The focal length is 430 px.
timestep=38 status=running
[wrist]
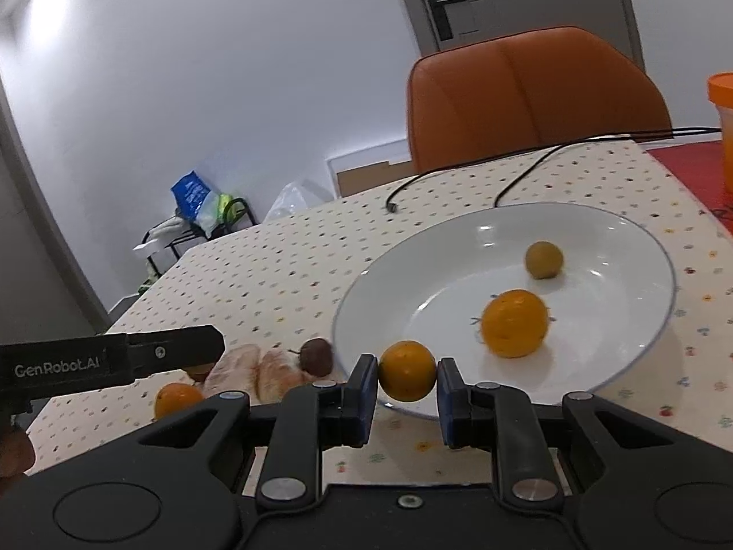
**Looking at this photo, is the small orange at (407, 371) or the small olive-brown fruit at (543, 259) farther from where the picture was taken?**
It's the small olive-brown fruit.

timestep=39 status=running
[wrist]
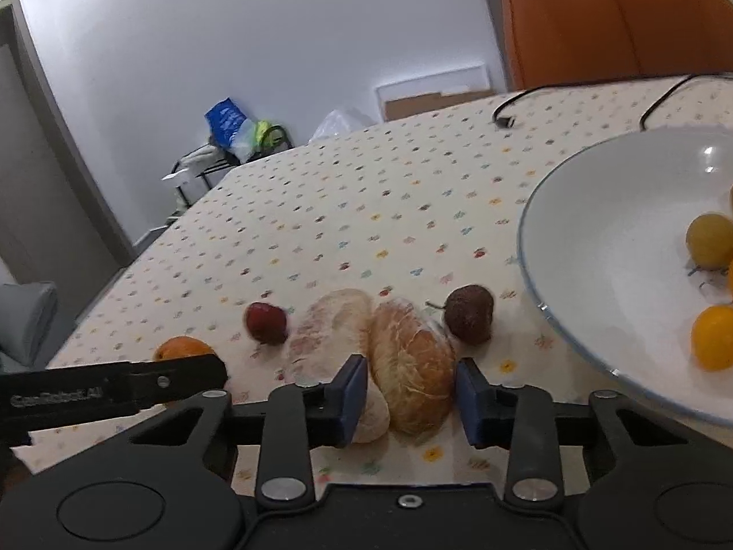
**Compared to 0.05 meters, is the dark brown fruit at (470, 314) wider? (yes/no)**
no

